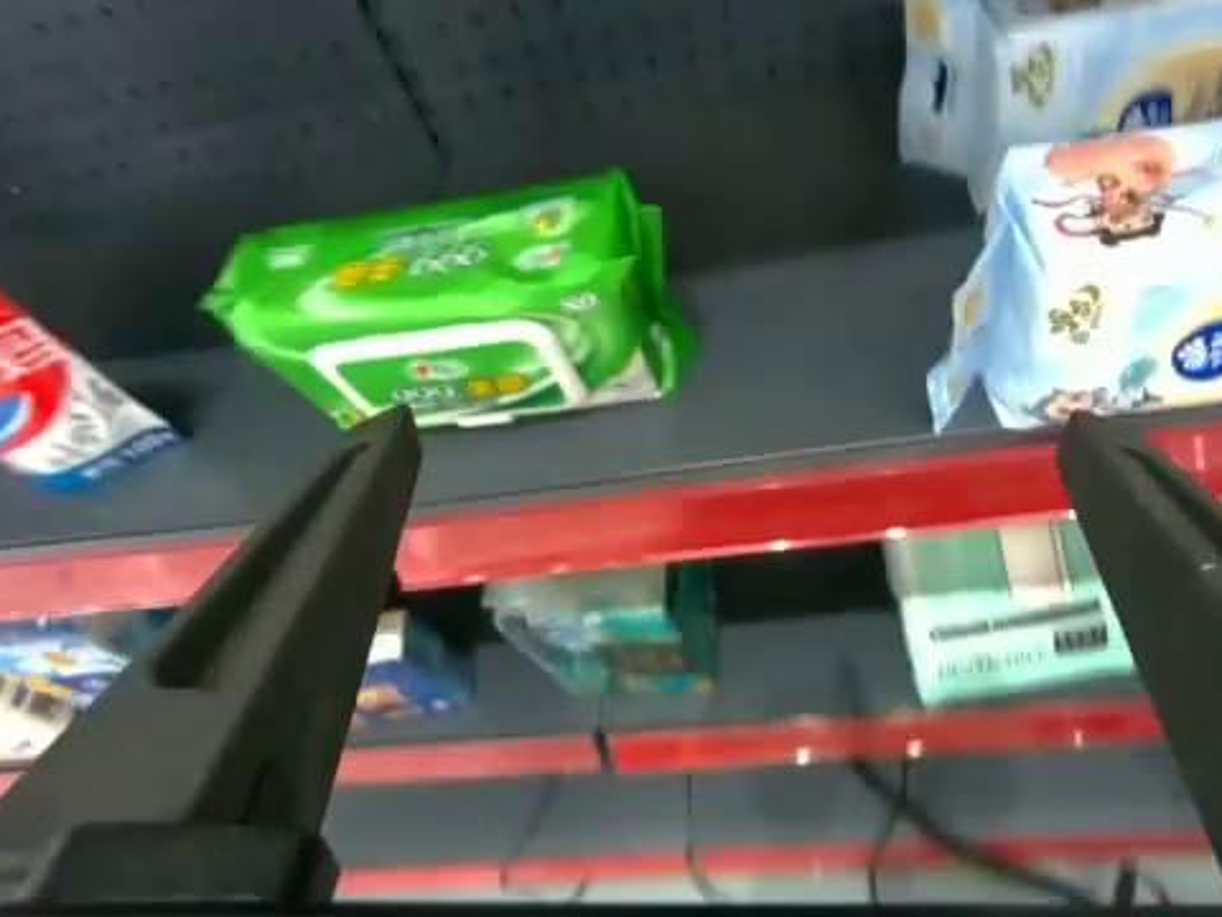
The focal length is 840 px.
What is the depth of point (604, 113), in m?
0.550
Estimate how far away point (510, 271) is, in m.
0.346
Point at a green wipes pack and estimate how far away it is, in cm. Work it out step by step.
Pixel: (474, 309)
Opposite edges: (248, 349), (662, 279)
Apparent size = sqrt((662 - 248)^2 + (349 - 279)^2) = 420 px
Actual size ≈ 18.9 cm
Distance from the camera = focal length * actual size / apparent size = 840 * 18.9 / 420 = 37.8 cm
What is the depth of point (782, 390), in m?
0.405
